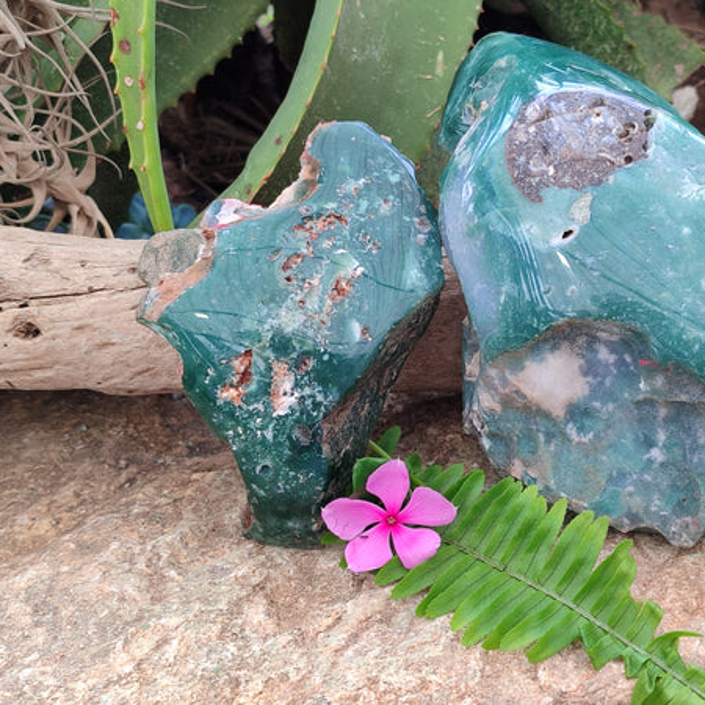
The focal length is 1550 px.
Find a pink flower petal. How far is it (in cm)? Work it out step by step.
Pixel: (351, 517)
Edges: (323, 519), (384, 513)
Size in the image = √((384 - 323)² + (519 - 513)²) = 61 px
Actual size ≈ 2.1 cm
Distance from the camera = focal length × actual size / size in the image = 1550 × 2.1 / 61 = 53.4 cm
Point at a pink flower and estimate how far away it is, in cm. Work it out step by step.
Pixel: (389, 520)
Edges: (334, 533), (453, 506)
Size in the image = √((453 - 334)² + (533 - 506)²) = 122 px
Actual size ≈ 4.1 cm
Distance from the camera = focal length × actual size / size in the image = 1550 × 4.1 / 122 = 52.1 cm
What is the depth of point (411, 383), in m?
0.61
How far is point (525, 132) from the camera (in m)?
0.51
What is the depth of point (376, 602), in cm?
51.5
